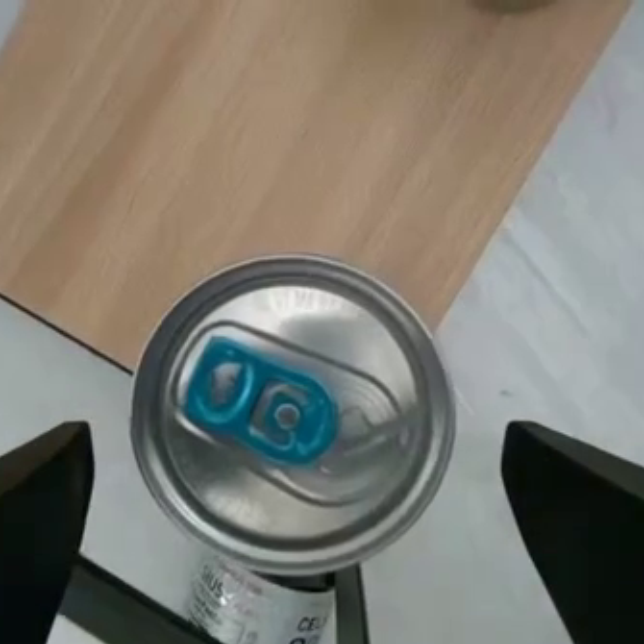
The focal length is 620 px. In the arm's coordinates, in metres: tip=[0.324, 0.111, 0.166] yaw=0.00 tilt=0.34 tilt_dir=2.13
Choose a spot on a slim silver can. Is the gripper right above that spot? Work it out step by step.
Slim silver can: at (291, 416)
Going straight down, the gripper lands at: (308, 444)
Offset right in the picture ≈ -0.002 m
Offset up in the picture ≈ 0.007 m
Picture right, in the arm's axes = (cos(yaw), sin(yaw)) = (cos(0.00), sin(0.00)) = (1.000, 0.000)
Picture up, in the arm's axes = (-sin(yaw), cos(yaw)) = (0.000, 1.000)
Move = offset right × picture right + offset up × picture up = -0.002 × (1.000, 0.000) + 0.007 × (0.000, 1.000) = (-0.002, 0.007) m
New position = tip + move = (0.324, 0.111) + (-0.002, 0.007) = (0.322, 0.118) m
Distance to move = √((-0.002)² + 0.007²) = 0.007 m
Lined up (within 0.02 m)? 0.007 < 0.02, so yes
